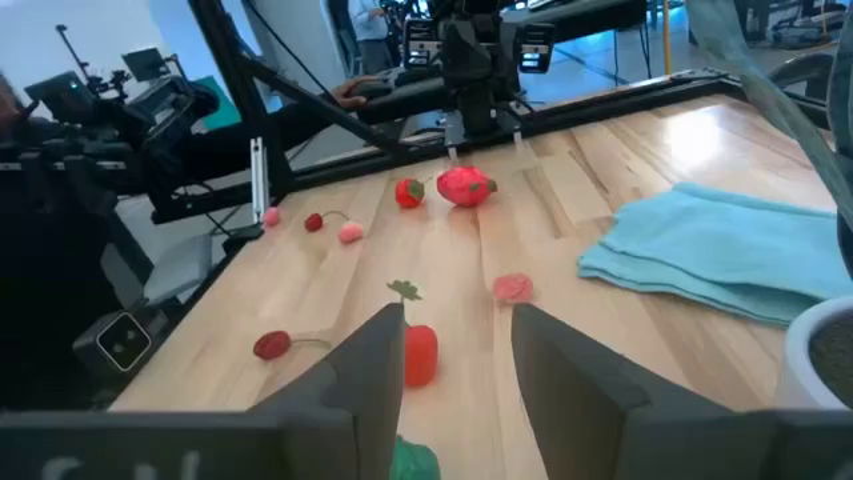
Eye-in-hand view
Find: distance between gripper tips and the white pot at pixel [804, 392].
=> 14.1 centimetres from the fingertips.
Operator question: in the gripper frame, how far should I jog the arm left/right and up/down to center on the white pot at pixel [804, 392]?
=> To center the white pot at pixel [804, 392] on the tool axis, the gripper moves 12.8 centimetres to the right and 5.0 centimetres down.
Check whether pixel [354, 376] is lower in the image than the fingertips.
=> Yes.
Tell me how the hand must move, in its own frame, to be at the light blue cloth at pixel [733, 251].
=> It's 22.0 centimetres to the right, 6.3 centimetres down and 20.0 centimetres forward in the gripper's frame.
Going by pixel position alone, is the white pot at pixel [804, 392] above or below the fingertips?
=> In the frame, the white pot at pixel [804, 392] is below the fingertips.
